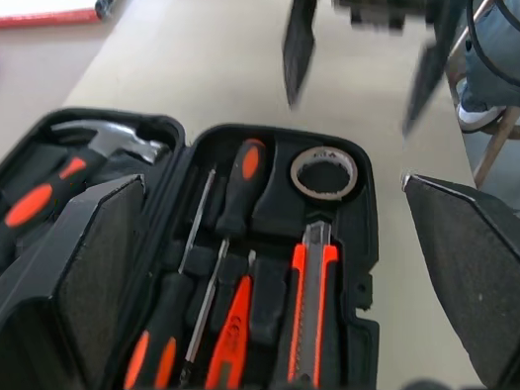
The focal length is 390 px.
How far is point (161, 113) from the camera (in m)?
0.352
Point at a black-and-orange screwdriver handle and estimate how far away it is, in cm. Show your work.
Location: (245, 186)
Opposite edges: (227, 184), (260, 193)
Span in pixels = √((260 - 227)² + (193 - 184)²) = 34 px
Actual span ≈ 2.4 cm
Distance = focal length · actual span / span in pixels = 390 · 2.4 / 34 = 27.5 cm
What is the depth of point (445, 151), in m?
0.302
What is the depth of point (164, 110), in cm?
35.4
